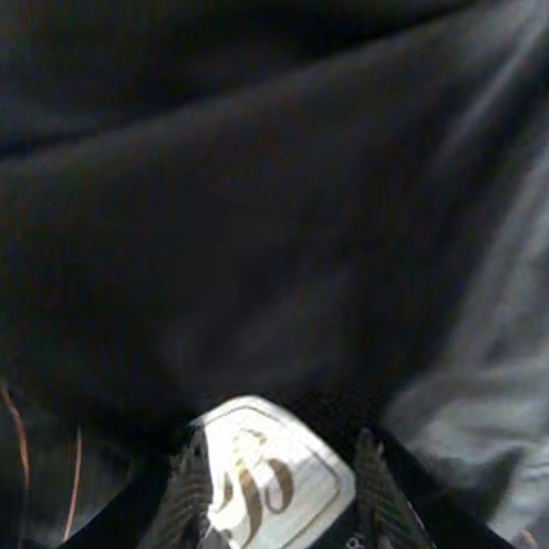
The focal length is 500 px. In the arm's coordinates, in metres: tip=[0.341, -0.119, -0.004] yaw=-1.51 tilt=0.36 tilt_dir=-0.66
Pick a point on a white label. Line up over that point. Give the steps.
White label: pixel (266, 482)
Going straight down, the gripper lands at: (277, 450)
Error right in the picture ≈ -0.002 m
Error up in the picture ≈ -0.007 m
Picture right, in the arm's axes = (cos(yaw), sin(yaw)) = (cos(-1.51), sin(-1.51)) = (0.061, -0.998)
Picture up, in the arm's axes = (-sin(yaw), cos(yaw)) = (0.998, 0.061)
Move = error right · picture right + error up · picture up = -0.002 · (0.061, -0.998) + (-0.007) · (0.998, 0.061) = (-0.007, 0.002) m
Goal = tip + move = (0.341, -0.119) + (-0.007, 0.002) = (0.334, -0.117) m
Distance to move = √((-0.007)² + 0.002²) = 0.007 m
Lined up before moving (within 0.02 m)? 0.007 < 0.02, so yes
